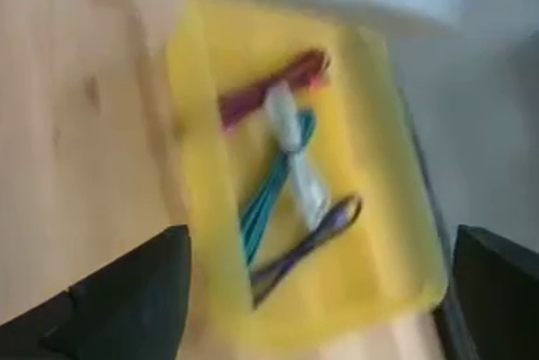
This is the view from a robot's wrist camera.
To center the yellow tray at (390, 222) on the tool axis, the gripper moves 8 centimetres to the right and 15 centimetres down.
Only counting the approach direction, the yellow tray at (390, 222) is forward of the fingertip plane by 31 centimetres.
